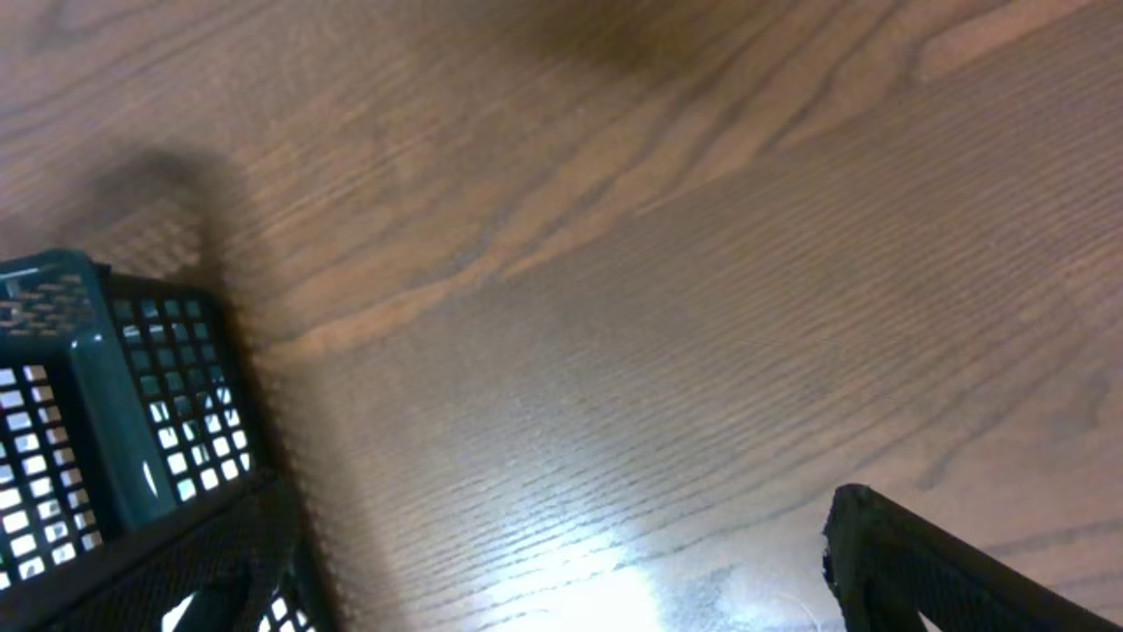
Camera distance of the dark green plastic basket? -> approx. 9.3 inches
